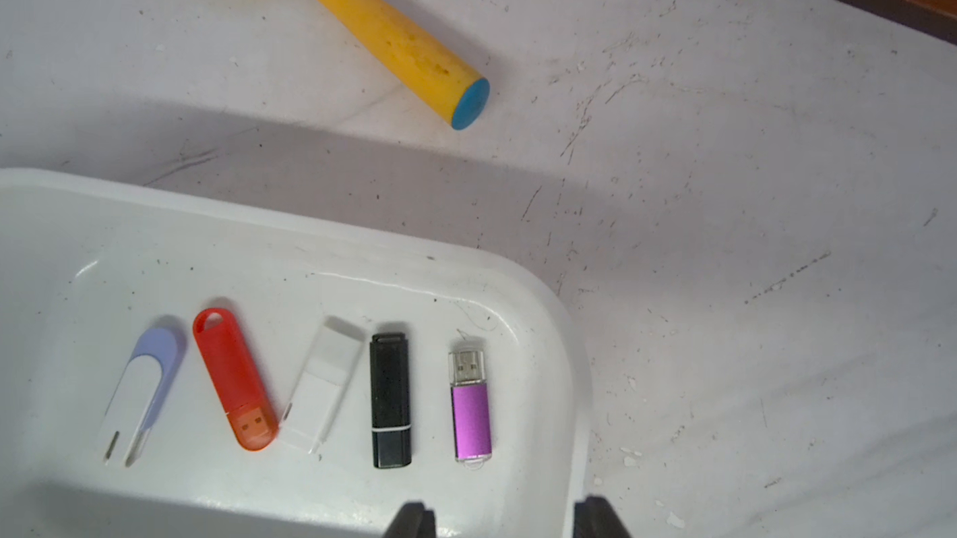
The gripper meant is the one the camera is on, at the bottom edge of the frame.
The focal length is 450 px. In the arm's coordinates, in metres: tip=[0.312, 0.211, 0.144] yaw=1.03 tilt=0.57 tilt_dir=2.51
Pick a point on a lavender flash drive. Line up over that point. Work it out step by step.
Lavender flash drive: pixel (471, 416)
Going straight down, the gripper lands at: (490, 409)
Gap right in the image ≈ -0.009 m
Gap up in the image ≈ -0.003 m
Image right, in the arm's axes = (cos(yaw), sin(yaw)) = (cos(1.03), sin(1.03)) = (0.515, 0.857)
Image up, in the arm's axes = (-sin(yaw), cos(yaw)) = (-0.857, 0.515)
Move = gap right × image right + gap up × image up = -0.009 × (0.515, 0.857) + (-0.003) × (-0.857, 0.515) = (-0.002, -0.009) m
Goal = tip + move = (0.312, 0.211) + (-0.002, -0.009) = (0.310, 0.202) m
Length of the move = √((-0.002)² + (-0.009)²) = 0.009 m
Lined up before the move (within 0.02 m)? 0.009 < 0.02, so yes
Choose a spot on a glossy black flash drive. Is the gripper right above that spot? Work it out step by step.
Glossy black flash drive: pixel (390, 361)
Going straight down, the gripper lands at: (490, 409)
Gap right in the image ≈ -0.046 m
Gap up in the image ≈ 0.021 m
Image right, in the arm's axes = (cos(yaw), sin(yaw)) = (cos(1.03), sin(1.03)) = (0.515, 0.857)
Image up, in the arm's axes = (-sin(yaw), cos(yaw)) = (-0.857, 0.515)
Move = gap right × image right + gap up × image up = -0.046 × (0.515, 0.857) + 0.021 × (-0.857, 0.515) = (-0.042, -0.029) m
Goal = tip + move = (0.312, 0.211) + (-0.042, -0.029) = (0.270, 0.182) m
Length of the move = √((-0.042)² + (-0.029)²) = 0.051 m
Lined up (within 0.02 m)? 0.051 ≥ 0.02, so no
